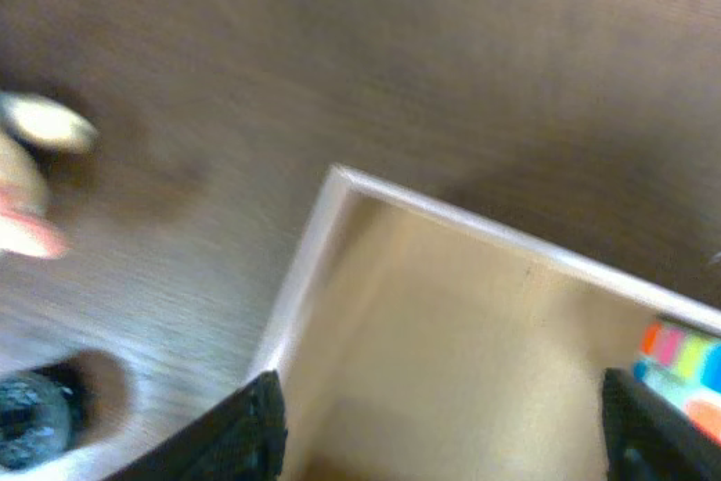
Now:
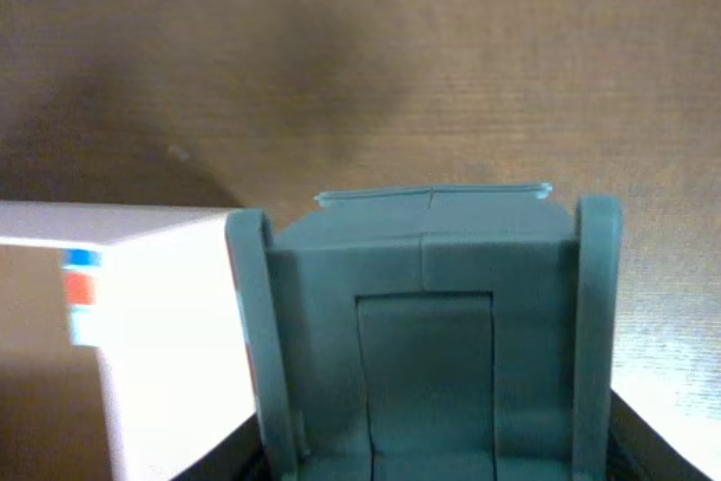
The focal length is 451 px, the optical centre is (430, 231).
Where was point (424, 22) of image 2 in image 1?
out of view
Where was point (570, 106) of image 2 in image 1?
out of view
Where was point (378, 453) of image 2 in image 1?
out of view
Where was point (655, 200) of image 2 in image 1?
out of view
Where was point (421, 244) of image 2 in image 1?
out of view
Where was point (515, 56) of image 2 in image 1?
out of view
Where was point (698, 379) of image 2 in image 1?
out of view
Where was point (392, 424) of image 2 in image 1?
out of view
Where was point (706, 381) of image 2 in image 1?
out of view
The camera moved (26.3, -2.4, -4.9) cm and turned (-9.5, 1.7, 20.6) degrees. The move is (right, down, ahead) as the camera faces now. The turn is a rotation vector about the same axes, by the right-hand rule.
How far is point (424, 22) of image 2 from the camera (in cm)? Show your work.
Match in image 1: out of view, so can't triangulate
Estimated depth ≈ 23.0 cm
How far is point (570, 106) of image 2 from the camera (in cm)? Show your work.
Match in image 1: out of view, so can't triangulate
Estimated depth ≈ 23.0 cm
